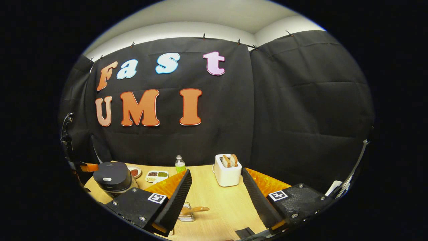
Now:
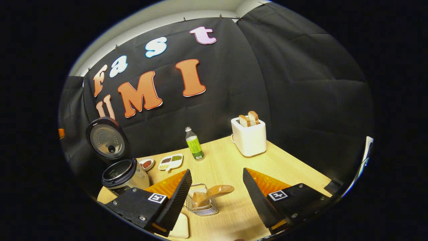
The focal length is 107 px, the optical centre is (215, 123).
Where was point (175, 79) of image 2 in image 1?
[176, 104]
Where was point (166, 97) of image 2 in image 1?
[163, 119]
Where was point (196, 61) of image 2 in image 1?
[200, 92]
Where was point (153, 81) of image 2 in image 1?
[155, 101]
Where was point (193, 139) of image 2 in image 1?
[181, 165]
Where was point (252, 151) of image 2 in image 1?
[227, 183]
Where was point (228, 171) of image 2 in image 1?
[205, 195]
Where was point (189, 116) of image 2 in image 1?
[180, 142]
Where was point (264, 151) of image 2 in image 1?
[236, 184]
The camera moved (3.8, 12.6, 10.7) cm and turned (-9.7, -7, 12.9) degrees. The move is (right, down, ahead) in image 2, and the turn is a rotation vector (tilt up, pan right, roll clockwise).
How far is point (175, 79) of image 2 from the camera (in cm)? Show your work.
Same point in image 1: (176, 104)
Lens distortion: too large to triangulate
Estimated depth ≈ 67.2 cm
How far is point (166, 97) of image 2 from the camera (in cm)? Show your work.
Same point in image 1: (163, 119)
Lens distortion: too large to triangulate
Estimated depth ≈ 69.4 cm
